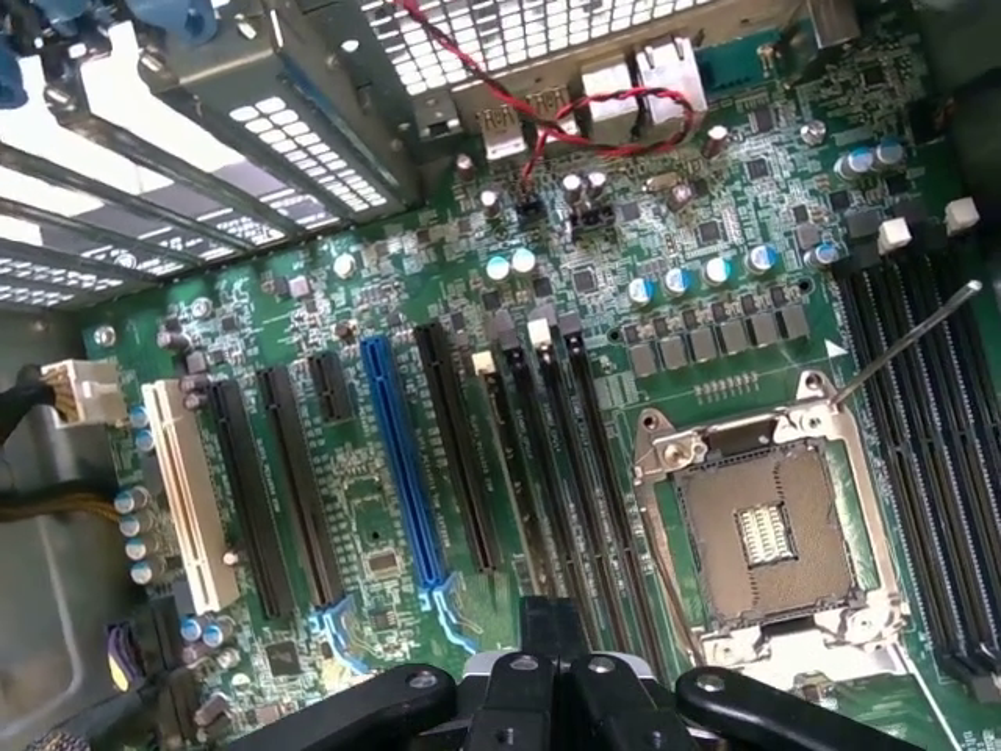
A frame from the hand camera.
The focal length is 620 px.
Can you estimate how wide the processor socket actually is? A rough figure will do.
=> A gripper closing on the processor socket needs an opening of about 3 in.
Please report the distance between the lens and the processor socket. A rough figure will do.
=> In camera coordinates, the processor socket has a depth of 8 in.
